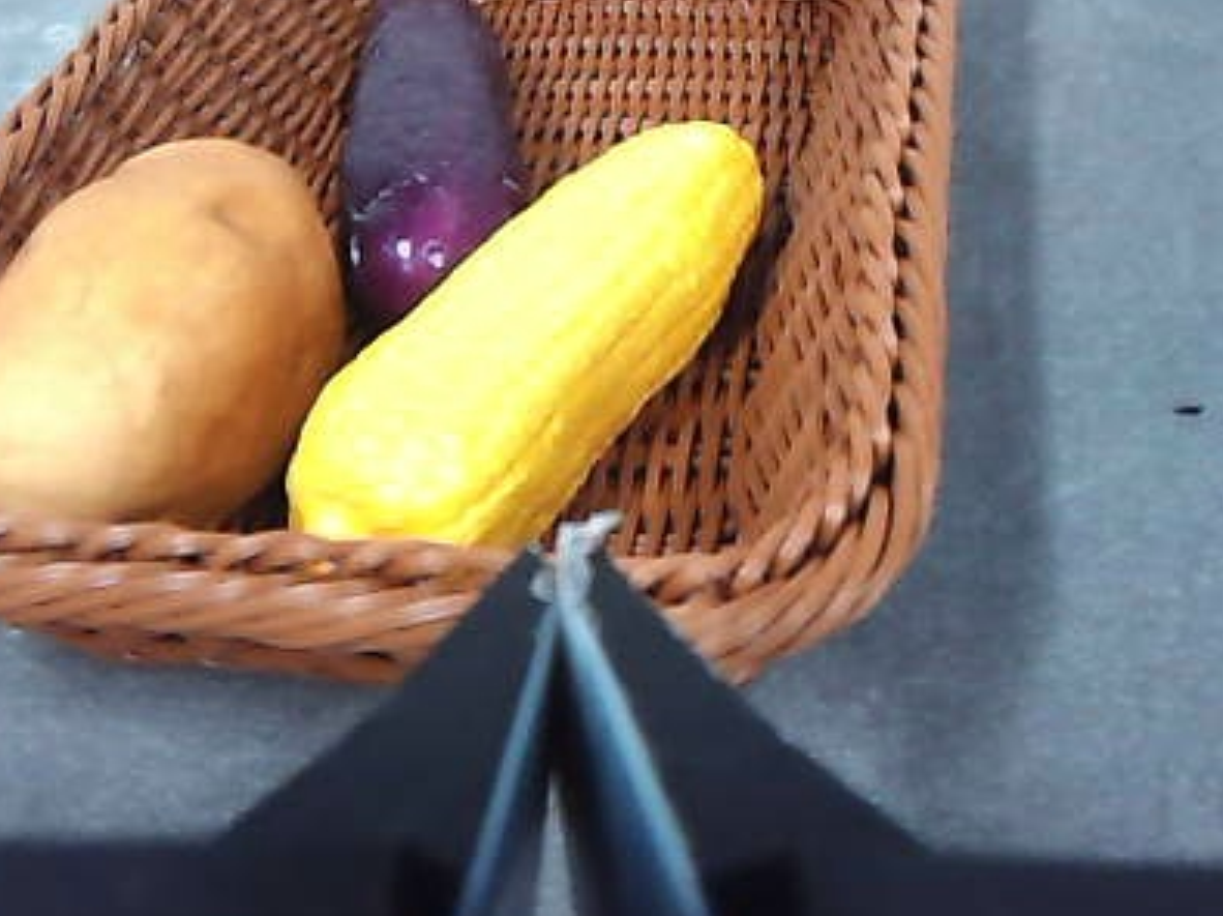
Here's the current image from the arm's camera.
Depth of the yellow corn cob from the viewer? 226 mm.
